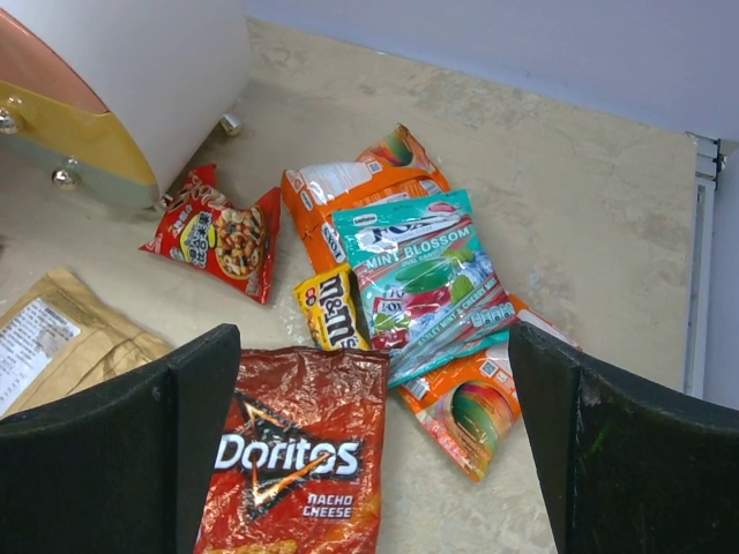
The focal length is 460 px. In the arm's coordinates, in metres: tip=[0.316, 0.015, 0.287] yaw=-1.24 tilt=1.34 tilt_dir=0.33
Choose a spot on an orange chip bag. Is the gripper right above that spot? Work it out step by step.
Orange chip bag: at (463, 403)
Where the gripper would land: (373, 430)
Offset right in the image ≈ 0.075 m
Offset up in the image ≈ 0.023 m
Image right, in the arm's axes = (cos(yaw), sin(yaw)) = (cos(-1.24), sin(-1.24)) = (0.325, -0.946)
Image up, in the arm's axes = (-sin(yaw), cos(yaw)) = (0.946, 0.325)
Move = offset right · image right + offset up · image up = 0.075 · (0.325, -0.946) + 0.023 · (0.946, 0.325) = (0.046, -0.063) m
Target = tip + move = (0.316, 0.015) + (0.046, -0.063) = (0.362, -0.048) m
Distance to move = √(0.046² + (-0.063)²) = 0.078 m
Lined up (within 0.02 m)? 0.078 ≥ 0.02, so no
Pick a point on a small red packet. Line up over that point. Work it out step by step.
Small red packet: at (226, 241)
Where the gripper would land: (373, 430)
Offset right in the image ≈ -0.135 m
Offset up in the image ≈ 0.164 m
Image right, in the arm's axes = (cos(yaw), sin(yaw)) = (cos(-1.24), sin(-1.24)) = (0.325, -0.946)
Image up, in the arm's axes = (-sin(yaw), cos(yaw)) = (0.946, 0.325)
Move = offset right · image right + offset up · image up = -0.135 · (0.325, -0.946) + 0.164 · (0.946, 0.325) = (0.111, 0.181) m
Target = tip + move = (0.316, 0.015) + (0.111, 0.181) = (0.427, 0.196) m
Distance to move = √(0.111² + 0.181²) = 0.212 m
Lined up already (within 0.02 m)? 0.212 ≥ 0.02, so no
